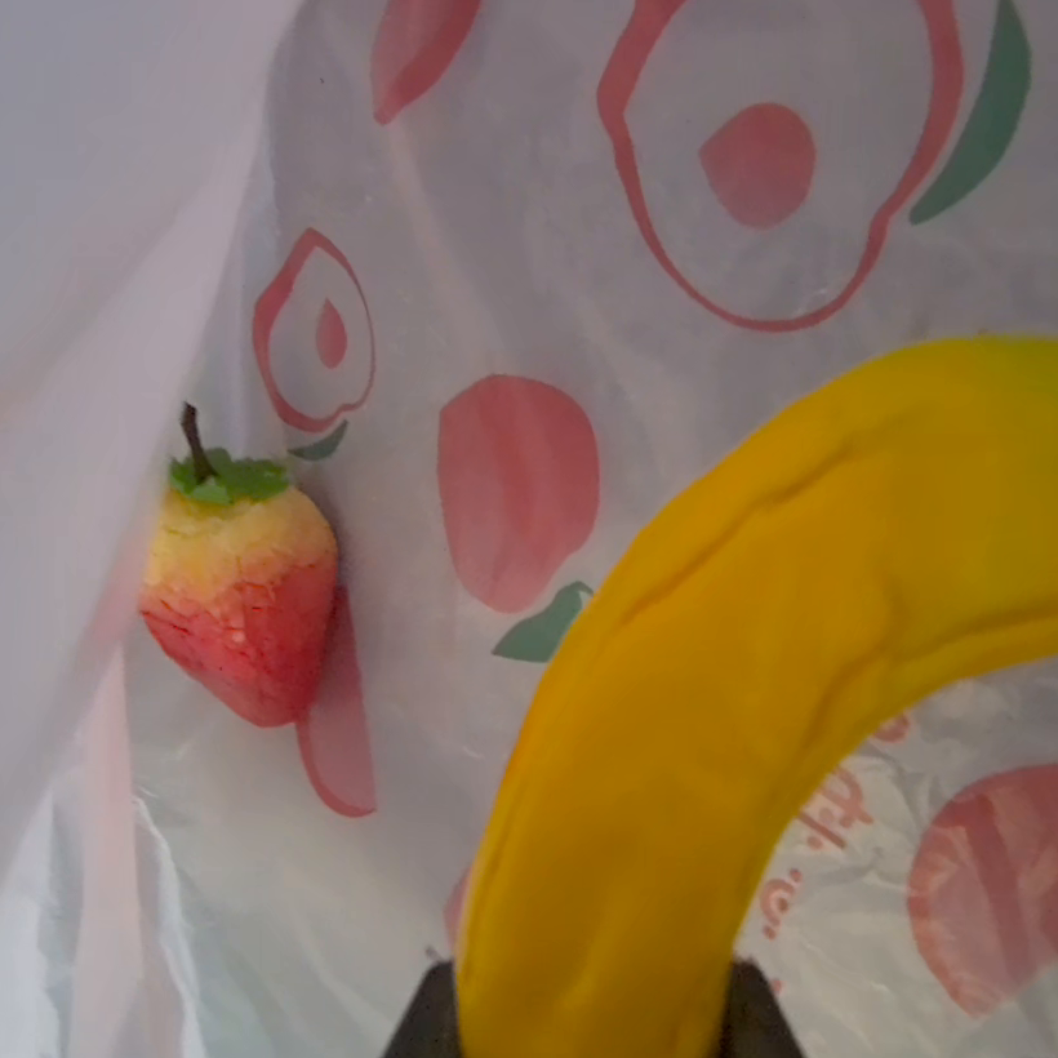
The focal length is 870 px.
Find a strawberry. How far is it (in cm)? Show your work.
Location: (241, 570)
Edges: (151, 549), (333, 591)
Size in pixels = √((333 − 151)² + (591 − 549)²) = 187 px
Physical size ≈ 4.5 cm
Distance from the camera = focal length × physical size / size in pixels = 870 × 4.5 / 187 = 20.9 cm
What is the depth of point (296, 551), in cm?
21.6
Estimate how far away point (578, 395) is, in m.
0.171
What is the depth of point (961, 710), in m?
0.140
